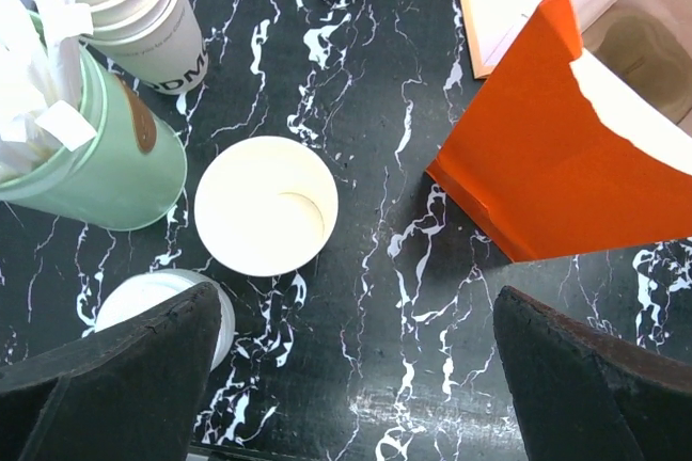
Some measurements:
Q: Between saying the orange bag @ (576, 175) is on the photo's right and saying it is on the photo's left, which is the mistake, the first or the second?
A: the second
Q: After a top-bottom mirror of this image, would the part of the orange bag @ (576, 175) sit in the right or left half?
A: right
